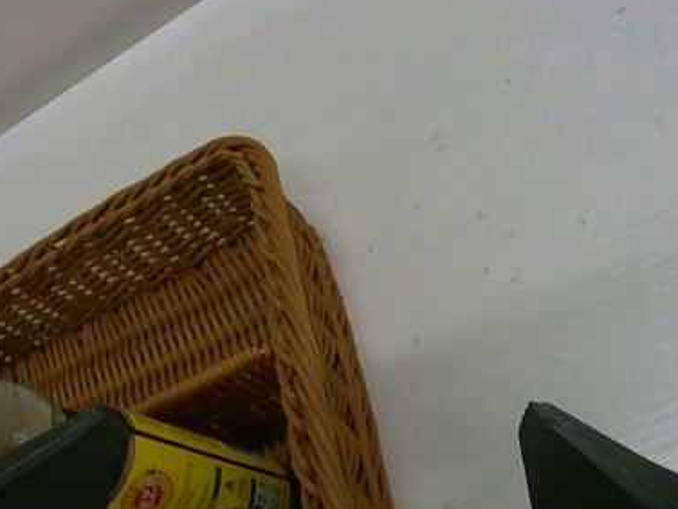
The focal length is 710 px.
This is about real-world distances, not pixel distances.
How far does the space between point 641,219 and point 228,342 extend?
0.662ft

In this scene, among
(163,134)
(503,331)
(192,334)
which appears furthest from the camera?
(163,134)

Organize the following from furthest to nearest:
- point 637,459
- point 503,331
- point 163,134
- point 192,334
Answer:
point 163,134
point 192,334
point 503,331
point 637,459

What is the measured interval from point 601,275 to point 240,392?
0.156m

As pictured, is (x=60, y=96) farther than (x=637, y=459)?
Yes

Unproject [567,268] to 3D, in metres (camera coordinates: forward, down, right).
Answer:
(0.298, 0.006, 0.096)

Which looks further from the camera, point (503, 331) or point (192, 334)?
point (192, 334)

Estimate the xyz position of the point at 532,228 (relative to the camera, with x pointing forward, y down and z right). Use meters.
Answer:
(0.316, -0.011, 0.086)

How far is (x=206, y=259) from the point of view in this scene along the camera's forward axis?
1.287ft

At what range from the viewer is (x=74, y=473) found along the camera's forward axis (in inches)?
4.82

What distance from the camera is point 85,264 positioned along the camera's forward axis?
1.282ft

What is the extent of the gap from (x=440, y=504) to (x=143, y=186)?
0.709 feet

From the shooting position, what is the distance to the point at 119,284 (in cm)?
40.2

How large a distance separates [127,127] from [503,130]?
0.960 feet

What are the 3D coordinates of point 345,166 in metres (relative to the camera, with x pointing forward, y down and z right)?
(0.393, -0.047, 0.004)

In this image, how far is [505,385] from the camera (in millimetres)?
285

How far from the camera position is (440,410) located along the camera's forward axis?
293mm

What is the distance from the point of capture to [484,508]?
264 millimetres

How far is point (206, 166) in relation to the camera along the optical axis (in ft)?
1.149

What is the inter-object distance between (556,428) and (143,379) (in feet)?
0.973

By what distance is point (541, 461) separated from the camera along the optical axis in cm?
13.1

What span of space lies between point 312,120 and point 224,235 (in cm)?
9.3

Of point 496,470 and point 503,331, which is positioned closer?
point 496,470
